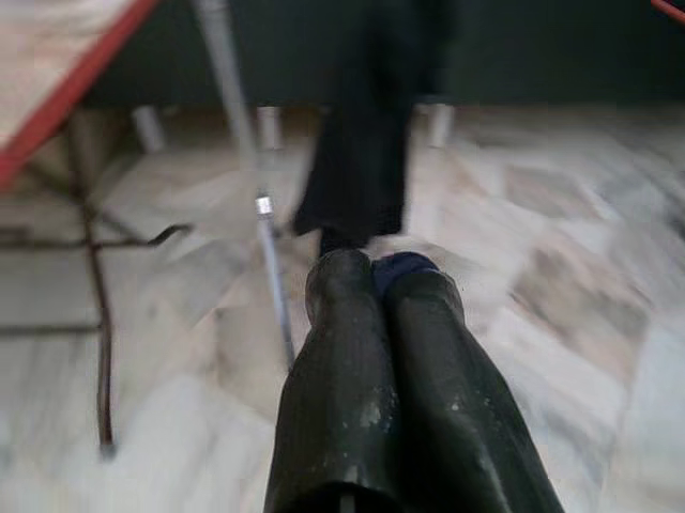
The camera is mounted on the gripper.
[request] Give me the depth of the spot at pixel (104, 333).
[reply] Close to 81.6cm.
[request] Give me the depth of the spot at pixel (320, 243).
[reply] Close to 75.6cm.
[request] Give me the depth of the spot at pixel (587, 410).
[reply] Close to 89.5cm.
